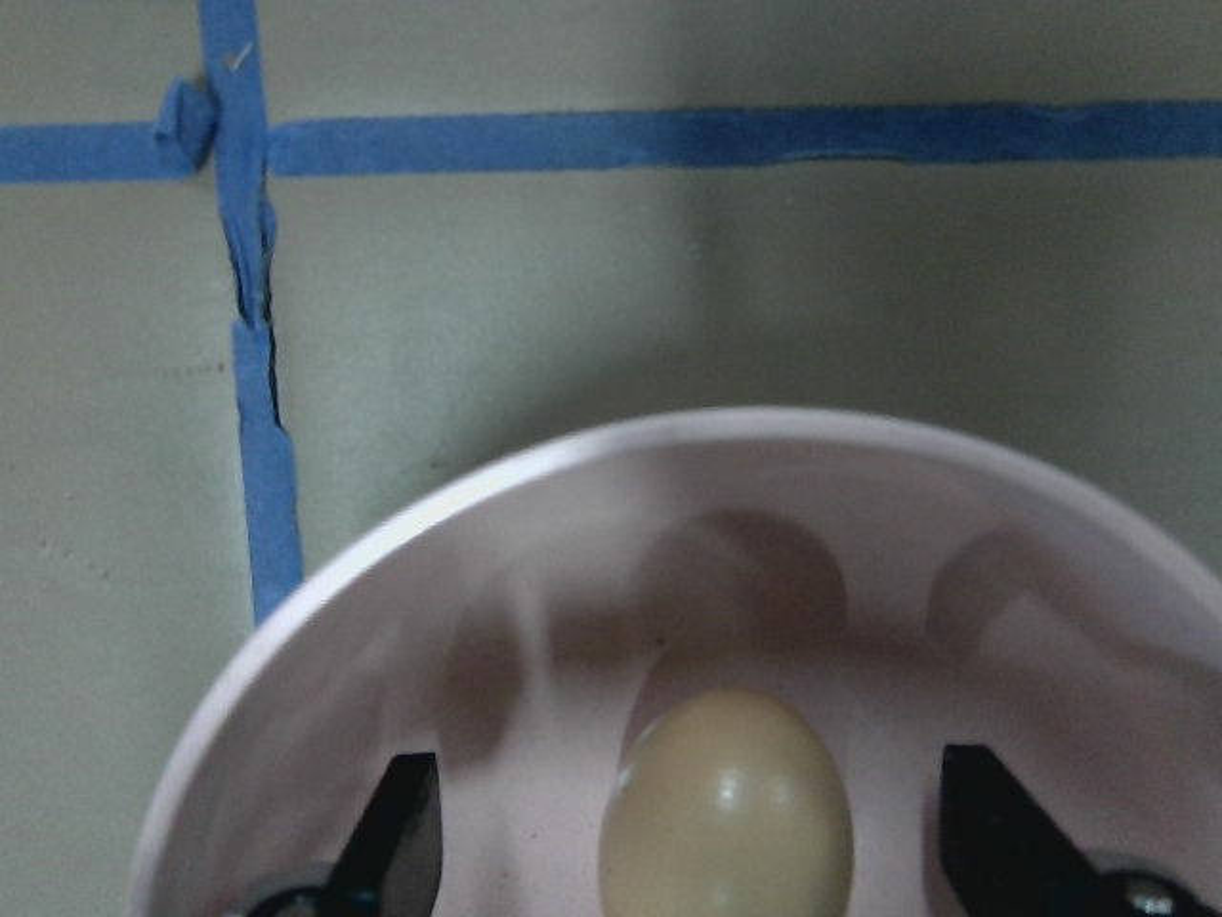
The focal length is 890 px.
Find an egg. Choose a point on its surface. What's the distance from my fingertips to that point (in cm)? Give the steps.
Where the fingertips would meet: pixel (684, 779), depth ≈ 16.0 cm
Egg: pixel (728, 822), depth ≈ 13.9 cm
Forward = object depth - fingertip depth = 13.9 - 16.0 = -2.1 cm
Right of the fingertips ≈ 0.5 cm
Down from the fingertips ≈ -0.1 cm
Straight-line distance = √(forward² + right² + down²) = √((-2.1)² + 0.5² + (-0.1)²) = 2.2 cm
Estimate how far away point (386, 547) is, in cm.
9.4
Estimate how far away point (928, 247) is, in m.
0.160
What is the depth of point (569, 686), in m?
0.164
